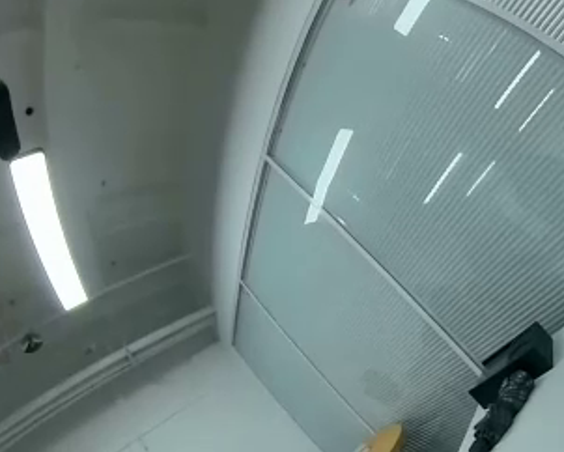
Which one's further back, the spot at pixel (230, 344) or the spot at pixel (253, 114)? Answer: spot at pixel (230, 344)
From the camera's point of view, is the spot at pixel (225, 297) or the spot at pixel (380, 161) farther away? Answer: spot at pixel (225, 297)
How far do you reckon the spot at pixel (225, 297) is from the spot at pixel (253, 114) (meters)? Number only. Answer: 1.54
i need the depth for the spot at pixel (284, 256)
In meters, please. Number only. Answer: 1.76
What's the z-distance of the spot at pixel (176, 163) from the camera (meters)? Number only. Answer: 2.75
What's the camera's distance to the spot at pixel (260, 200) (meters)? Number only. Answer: 1.86
